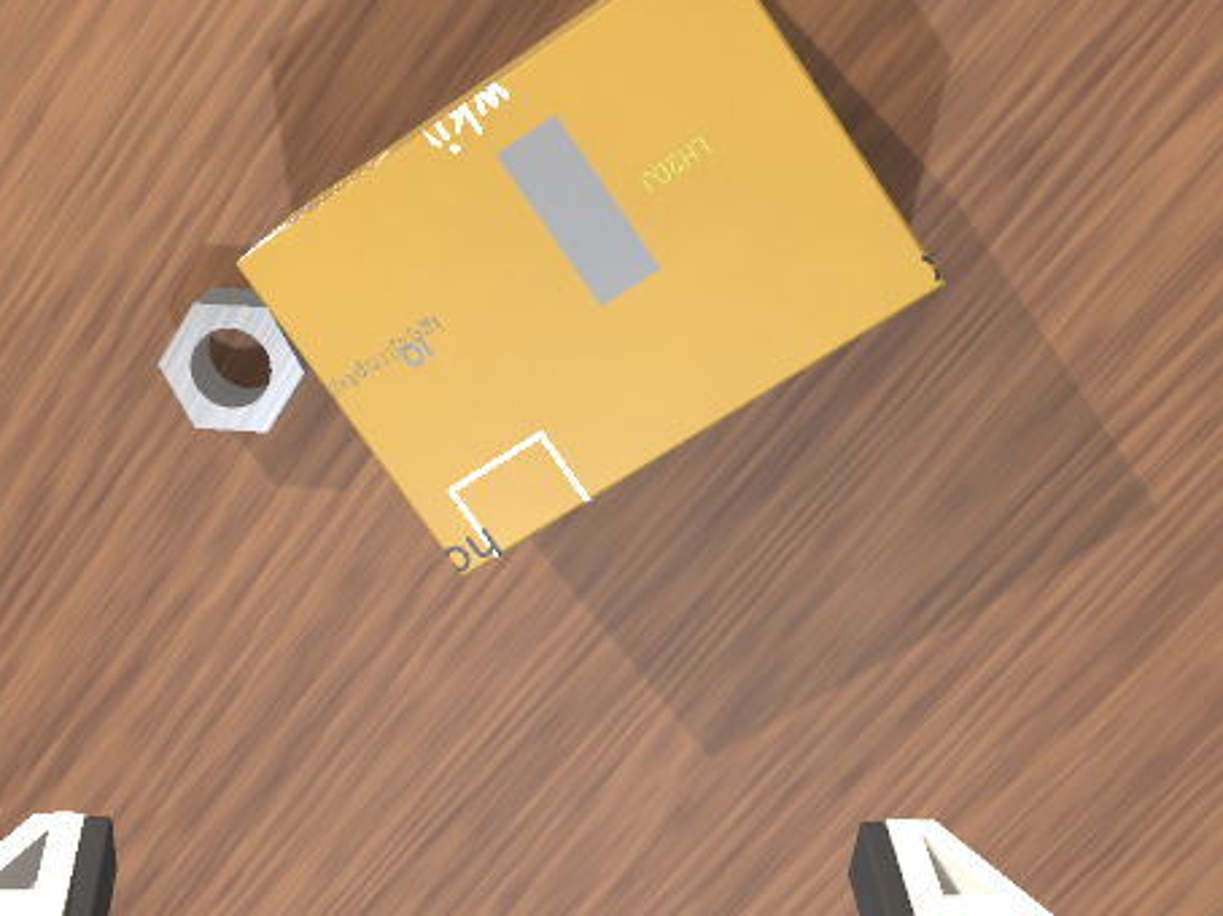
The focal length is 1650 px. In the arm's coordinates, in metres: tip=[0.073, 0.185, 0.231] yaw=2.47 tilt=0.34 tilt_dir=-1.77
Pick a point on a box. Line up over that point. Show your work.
Box: pixel (591, 257)
Spot straight below the gripper: (593, 291)
Offset right in the picture ~ -0.001 m
Offset up in the picture ~ 0.007 m
Picture right, in the arm's axes = (cos(yaw), sin(yaw)) = (cos(2.47), sin(2.47)) = (-0.783, 0.622)
Picture up, in the arm's axes = (-sin(yaw), cos(yaw)) = (-0.622, -0.783)
Move = offset right * picture right + offset up * picture up = -0.001 * (-0.783, 0.622) + 0.007 * (-0.622, -0.783) = (-0.004, -0.006) m
New position = tip + move = (0.073, 0.185) + (-0.004, -0.006) = (0.069, 0.179) m
Length of the move = sqrt((-0.004)**2 + (-0.006)**2) = 0.007 m
Lined up before moving (within 0.02 m)? 0.007 < 0.02, so yes
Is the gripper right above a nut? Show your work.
Nut: pixel (203, 378)
Spot straight below the gripper: (593, 291)
Offset right in the picture ~ -0.098 m
Offset up in the picture ~ -0.039 m
Picture right, in the arm's axes = (cos(yaw), sin(yaw)) = (cos(2.47), sin(2.47)) = (-0.783, 0.622)
Picture up, in the arm's axes = (-sin(yaw), cos(yaw)) = (-0.622, -0.783)
Move = offset right * picture right + offset up * picture up = -0.098 * (-0.783, 0.622) + (-0.039) * (-0.622, -0.783) = (0.101, -0.030) m
New position = tip + move = (0.073, 0.185) + (0.101, -0.030) = (0.174, 0.155) m
Length of the move = sqrt(0.101**2 + (-0.030)**2) = 0.105 m
Lined up (within 0.02 m)? 0.105 >= 0.02, so no
